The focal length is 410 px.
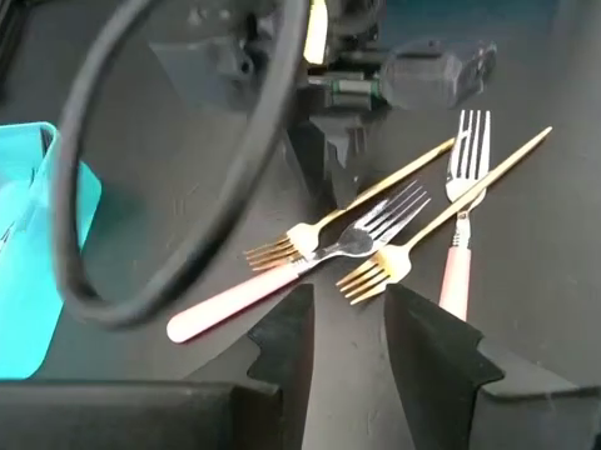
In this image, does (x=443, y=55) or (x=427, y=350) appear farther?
(x=443, y=55)

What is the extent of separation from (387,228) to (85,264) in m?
0.237

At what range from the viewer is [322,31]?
16.1 centimetres

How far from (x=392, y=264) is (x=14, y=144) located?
308mm

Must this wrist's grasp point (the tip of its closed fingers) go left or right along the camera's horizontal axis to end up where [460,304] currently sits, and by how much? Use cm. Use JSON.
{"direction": "right", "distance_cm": 8.2}

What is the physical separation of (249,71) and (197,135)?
0.205 meters

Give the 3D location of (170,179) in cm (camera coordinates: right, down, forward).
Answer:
(-10.8, -3.8, 34.2)

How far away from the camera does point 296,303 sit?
0.297 ft

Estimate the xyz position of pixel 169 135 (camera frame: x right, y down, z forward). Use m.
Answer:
(-0.116, -0.080, 0.365)

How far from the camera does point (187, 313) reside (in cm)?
27.8

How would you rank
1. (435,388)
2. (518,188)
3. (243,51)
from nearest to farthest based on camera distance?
(435,388), (243,51), (518,188)

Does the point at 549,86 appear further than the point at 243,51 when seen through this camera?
Yes

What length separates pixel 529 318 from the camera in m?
0.232

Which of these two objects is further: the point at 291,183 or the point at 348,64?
the point at 291,183

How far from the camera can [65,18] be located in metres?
0.488

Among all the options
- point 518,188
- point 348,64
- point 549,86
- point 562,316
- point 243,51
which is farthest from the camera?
point 549,86

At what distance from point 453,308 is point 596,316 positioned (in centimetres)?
7.9

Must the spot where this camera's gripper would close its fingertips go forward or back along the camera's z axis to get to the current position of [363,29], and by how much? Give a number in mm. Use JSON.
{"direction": "forward", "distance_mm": 75}

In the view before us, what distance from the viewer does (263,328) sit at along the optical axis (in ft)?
0.250

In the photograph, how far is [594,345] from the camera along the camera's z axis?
218 millimetres

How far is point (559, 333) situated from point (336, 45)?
198 mm

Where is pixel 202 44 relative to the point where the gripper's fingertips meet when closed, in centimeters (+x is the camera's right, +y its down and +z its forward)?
(-5.1, -9.1, 5.0)

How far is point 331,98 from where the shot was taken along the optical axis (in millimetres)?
205

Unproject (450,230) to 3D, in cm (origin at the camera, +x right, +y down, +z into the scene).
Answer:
(9.9, 0.4, 26.6)

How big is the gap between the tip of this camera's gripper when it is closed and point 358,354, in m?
0.150

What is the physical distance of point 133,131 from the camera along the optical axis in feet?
1.240

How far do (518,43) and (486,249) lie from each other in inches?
7.28
